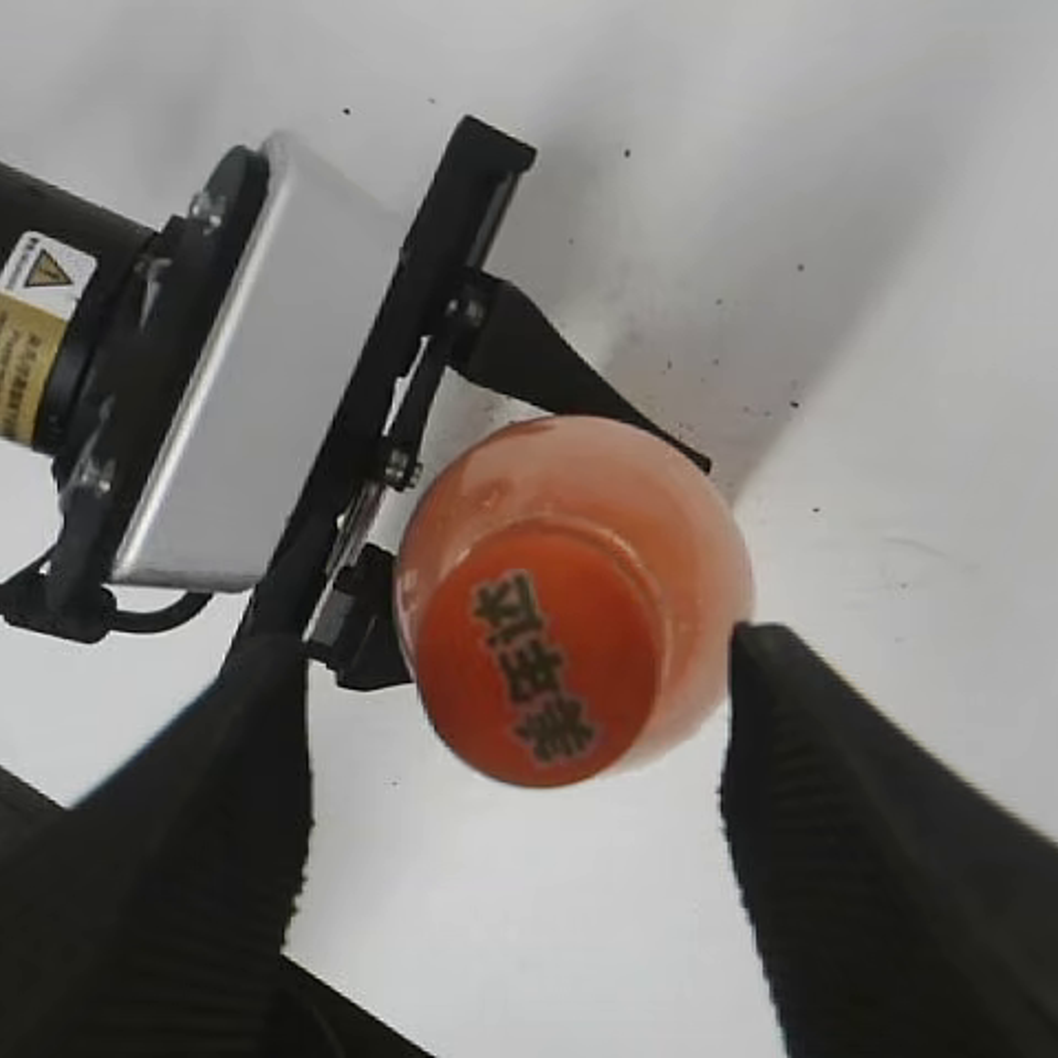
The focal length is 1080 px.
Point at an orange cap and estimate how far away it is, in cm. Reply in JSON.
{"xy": [541, 629], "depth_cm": 12.1}
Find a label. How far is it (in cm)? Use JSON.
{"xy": [42, 285], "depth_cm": 21.5}
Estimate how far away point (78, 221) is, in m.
0.224
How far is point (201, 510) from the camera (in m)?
0.163
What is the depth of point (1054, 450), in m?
0.341
